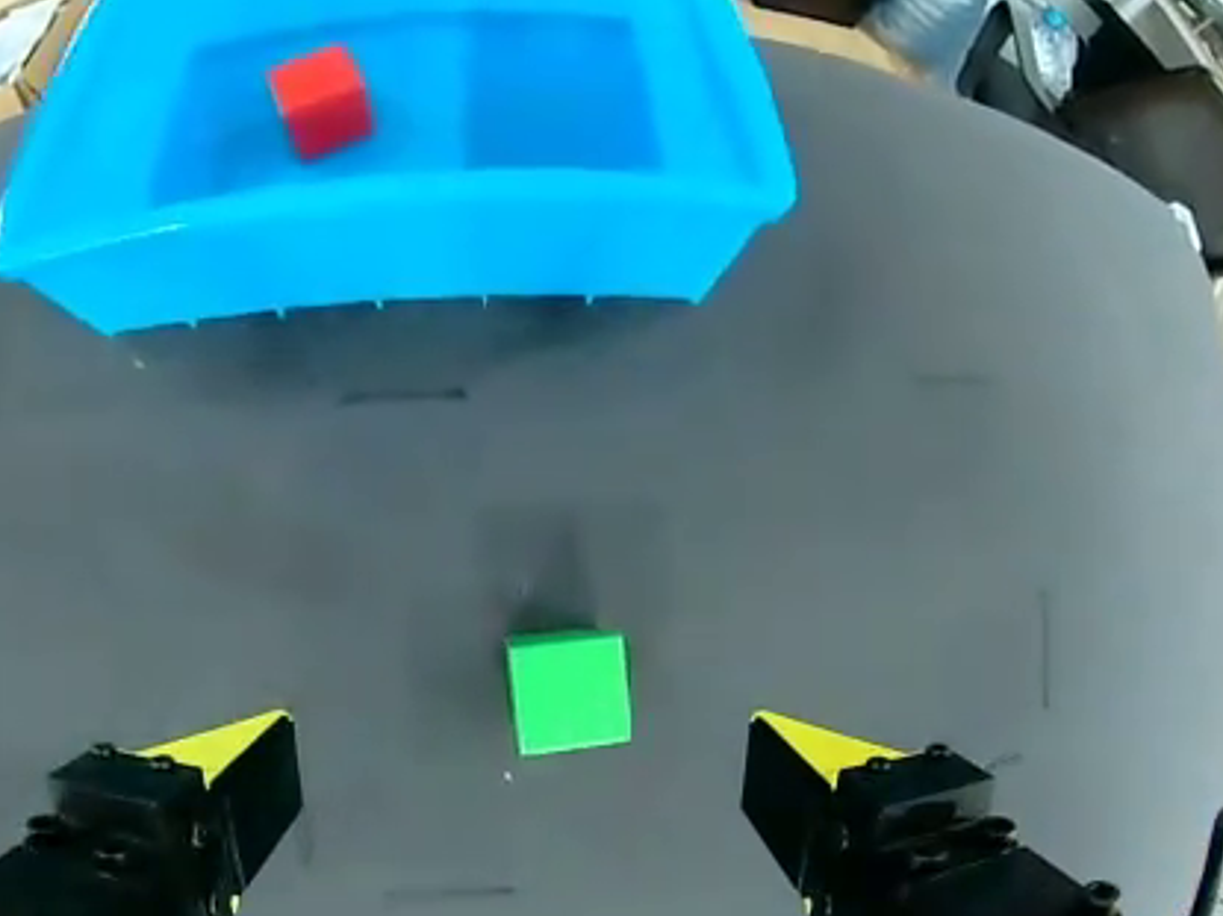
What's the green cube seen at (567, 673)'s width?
29 mm

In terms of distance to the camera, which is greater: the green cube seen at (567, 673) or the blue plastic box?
the blue plastic box

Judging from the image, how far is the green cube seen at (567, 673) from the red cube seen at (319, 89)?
200 mm

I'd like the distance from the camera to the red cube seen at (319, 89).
166 mm

